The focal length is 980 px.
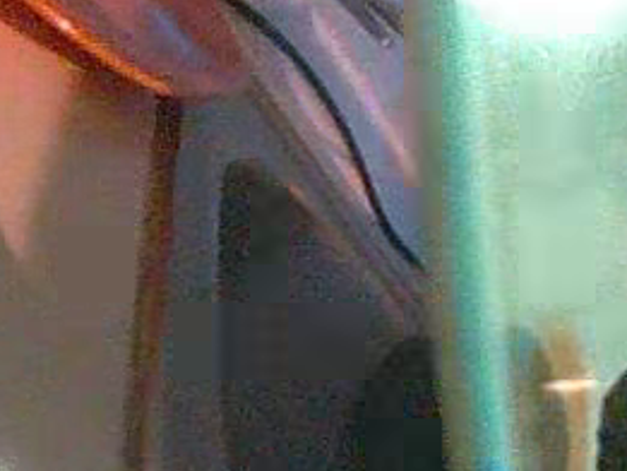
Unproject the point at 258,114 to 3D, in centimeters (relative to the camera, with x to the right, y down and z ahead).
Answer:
(-2.3, -5.1, 43.8)

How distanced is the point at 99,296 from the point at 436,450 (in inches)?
6.33

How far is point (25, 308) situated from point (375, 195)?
37.7 cm

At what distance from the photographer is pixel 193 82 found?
325 millimetres

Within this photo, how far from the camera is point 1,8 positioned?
0.838 ft

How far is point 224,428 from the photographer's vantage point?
23.4cm

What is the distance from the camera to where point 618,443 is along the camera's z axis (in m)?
0.079

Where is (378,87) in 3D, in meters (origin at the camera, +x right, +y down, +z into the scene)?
(0.037, -0.081, 0.552)

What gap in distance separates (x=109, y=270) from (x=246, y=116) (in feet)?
0.658

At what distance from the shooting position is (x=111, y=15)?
314mm

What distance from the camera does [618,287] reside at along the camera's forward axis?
5.49 inches

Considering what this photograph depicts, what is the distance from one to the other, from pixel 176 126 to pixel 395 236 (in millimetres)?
256

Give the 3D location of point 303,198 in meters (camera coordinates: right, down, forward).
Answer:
(-0.004, -0.015, 0.438)

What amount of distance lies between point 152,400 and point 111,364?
1.2 centimetres

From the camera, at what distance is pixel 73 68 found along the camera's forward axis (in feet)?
0.916

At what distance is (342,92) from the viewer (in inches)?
21.48

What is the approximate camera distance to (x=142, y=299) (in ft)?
0.779
